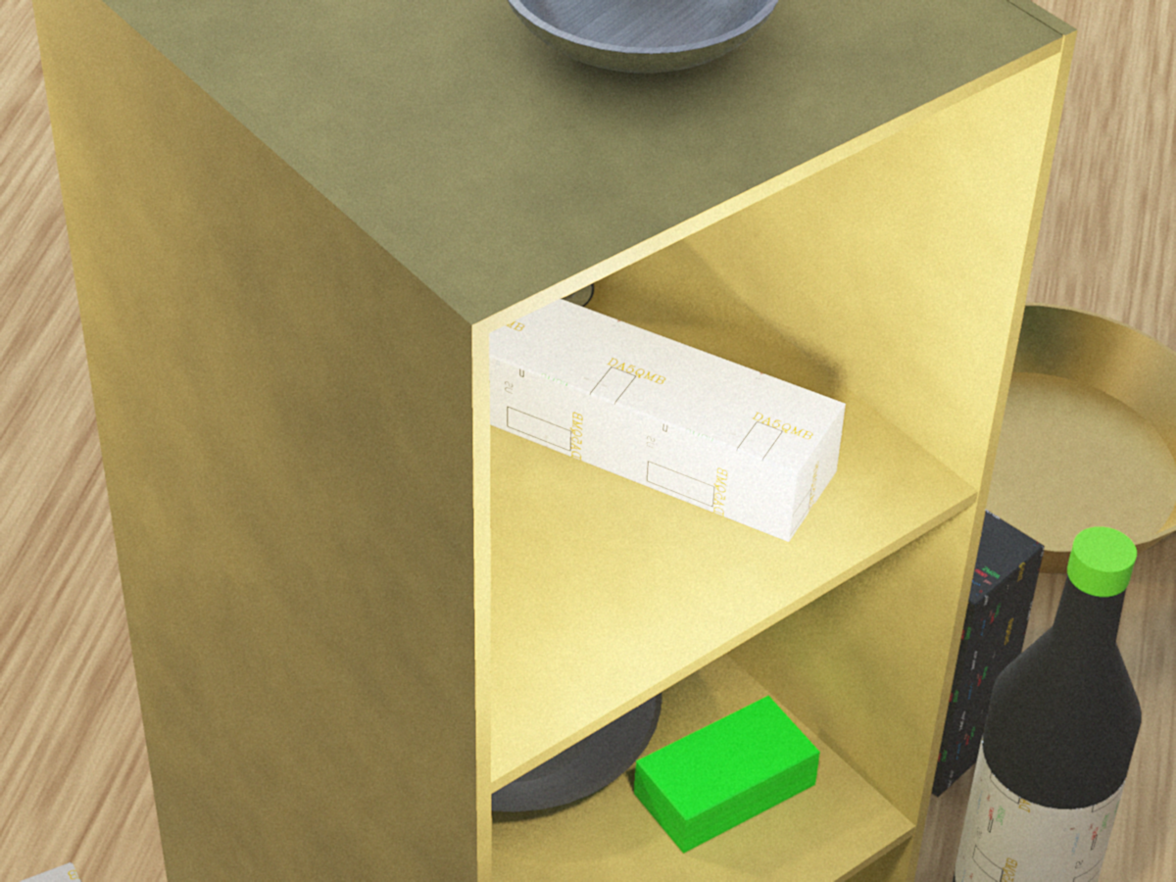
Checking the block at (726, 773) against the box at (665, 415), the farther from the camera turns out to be the block.
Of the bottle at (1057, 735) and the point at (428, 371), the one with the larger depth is the bottle at (1057, 735).
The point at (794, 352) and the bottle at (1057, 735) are 0.288 meters apart.
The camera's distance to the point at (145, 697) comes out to 1.156 meters.
